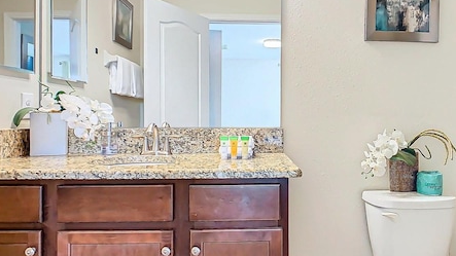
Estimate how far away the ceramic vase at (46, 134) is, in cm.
170.6
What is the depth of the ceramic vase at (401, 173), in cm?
181.8
